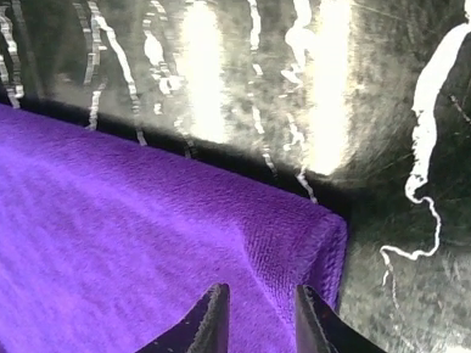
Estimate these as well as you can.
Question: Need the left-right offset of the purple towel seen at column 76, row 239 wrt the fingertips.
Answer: Estimate: 9.2 centimetres to the left.

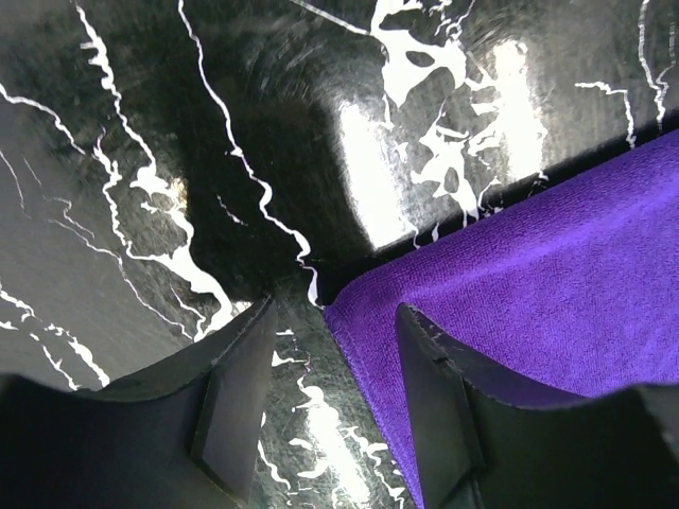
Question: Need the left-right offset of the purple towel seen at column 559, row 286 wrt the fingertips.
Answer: Estimate: 9.0 centimetres to the right.

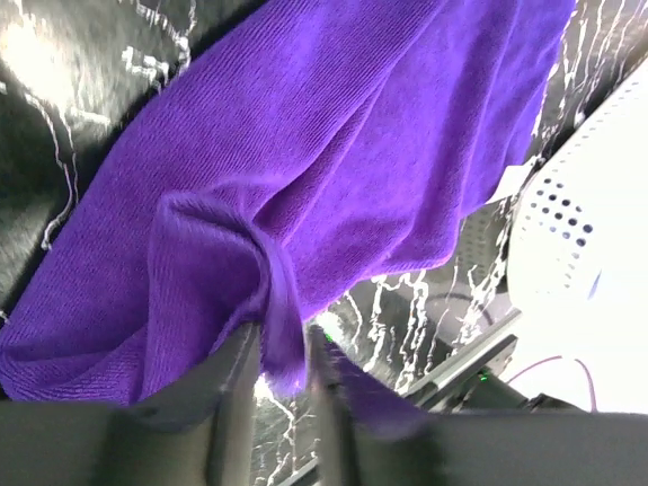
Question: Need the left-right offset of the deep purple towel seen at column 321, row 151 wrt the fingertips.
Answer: Estimate: 1.6 centimetres to the right.

